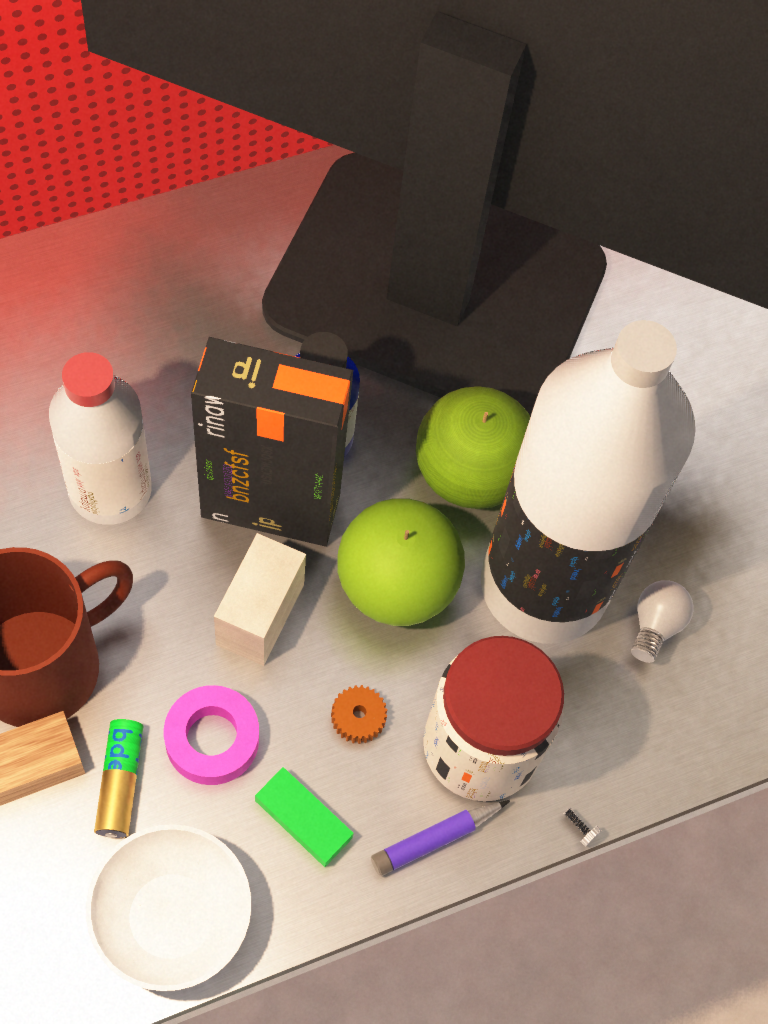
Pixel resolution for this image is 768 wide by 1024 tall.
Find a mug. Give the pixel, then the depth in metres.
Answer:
[45, 628], 1.033 metres

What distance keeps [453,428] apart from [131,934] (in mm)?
374

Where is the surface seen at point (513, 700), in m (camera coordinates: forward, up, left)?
(0.922, -0.109, -0.075)

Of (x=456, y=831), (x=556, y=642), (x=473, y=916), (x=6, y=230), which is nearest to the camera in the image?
(x=456, y=831)

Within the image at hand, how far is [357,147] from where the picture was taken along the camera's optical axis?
105.4 centimetres

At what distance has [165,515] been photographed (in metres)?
1.076

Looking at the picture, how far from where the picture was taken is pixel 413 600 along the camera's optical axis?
1.000 meters

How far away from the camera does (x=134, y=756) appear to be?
988mm

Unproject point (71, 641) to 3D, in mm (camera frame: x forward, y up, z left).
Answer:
(926, -75, 181)

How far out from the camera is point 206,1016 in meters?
1.563

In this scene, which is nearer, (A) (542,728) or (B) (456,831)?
(A) (542,728)

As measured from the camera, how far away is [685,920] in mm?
1635

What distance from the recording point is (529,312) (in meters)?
1.152

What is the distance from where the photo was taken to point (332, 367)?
933mm

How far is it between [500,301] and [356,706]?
0.324m

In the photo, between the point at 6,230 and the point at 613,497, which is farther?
the point at 6,230

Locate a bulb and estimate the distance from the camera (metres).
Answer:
[660,617], 1.037 metres

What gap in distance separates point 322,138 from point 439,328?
16.3 centimetres

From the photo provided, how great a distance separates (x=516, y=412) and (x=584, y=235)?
123 millimetres
